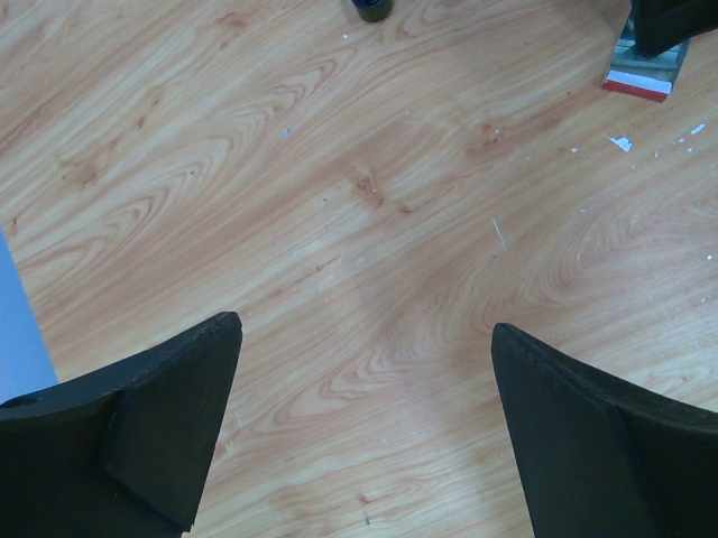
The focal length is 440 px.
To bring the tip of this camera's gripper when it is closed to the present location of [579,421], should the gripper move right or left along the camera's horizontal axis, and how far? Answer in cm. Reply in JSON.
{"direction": "right", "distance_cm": 4.4}

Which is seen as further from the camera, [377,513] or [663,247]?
[377,513]

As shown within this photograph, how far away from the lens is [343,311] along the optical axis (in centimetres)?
31.9

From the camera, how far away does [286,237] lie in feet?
1.089

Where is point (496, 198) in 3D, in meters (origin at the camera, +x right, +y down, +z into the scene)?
(0.088, -0.050, 0.294)

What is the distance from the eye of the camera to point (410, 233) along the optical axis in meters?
0.308

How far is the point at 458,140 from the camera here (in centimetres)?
30.2

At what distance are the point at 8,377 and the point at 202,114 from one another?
0.921 feet

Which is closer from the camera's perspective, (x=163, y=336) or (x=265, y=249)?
(x=265, y=249)

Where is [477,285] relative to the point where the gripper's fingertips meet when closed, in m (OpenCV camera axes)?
(0.076, -0.010, 0.146)

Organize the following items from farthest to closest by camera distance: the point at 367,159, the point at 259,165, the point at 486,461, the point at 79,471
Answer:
the point at 259,165 > the point at 367,159 > the point at 486,461 > the point at 79,471

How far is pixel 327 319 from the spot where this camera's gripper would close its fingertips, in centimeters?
17.6

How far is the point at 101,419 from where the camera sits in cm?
7.4

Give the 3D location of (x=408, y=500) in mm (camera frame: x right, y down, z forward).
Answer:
(30, 158, 303)

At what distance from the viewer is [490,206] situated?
0.295 meters

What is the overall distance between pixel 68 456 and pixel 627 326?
29.3cm

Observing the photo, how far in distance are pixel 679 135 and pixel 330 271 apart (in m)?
0.242

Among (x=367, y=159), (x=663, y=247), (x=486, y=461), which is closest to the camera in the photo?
(x=663, y=247)

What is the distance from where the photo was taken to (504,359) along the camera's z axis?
13.6 centimetres

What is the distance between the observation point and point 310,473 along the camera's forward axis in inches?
12.67

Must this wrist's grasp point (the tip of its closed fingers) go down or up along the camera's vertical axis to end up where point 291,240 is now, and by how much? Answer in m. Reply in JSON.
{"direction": "up", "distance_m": 0.043}

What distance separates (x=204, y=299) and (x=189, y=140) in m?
0.131

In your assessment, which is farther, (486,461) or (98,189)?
(98,189)

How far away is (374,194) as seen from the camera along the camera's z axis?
316 millimetres

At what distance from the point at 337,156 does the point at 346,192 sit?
0.028 meters

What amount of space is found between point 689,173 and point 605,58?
90 millimetres

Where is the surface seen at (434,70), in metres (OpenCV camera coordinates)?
(0.048, -0.143, 0.307)
